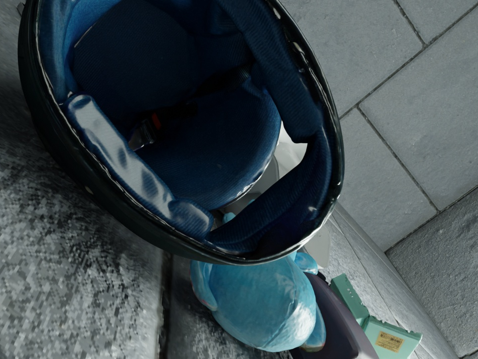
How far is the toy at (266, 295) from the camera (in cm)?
51.3
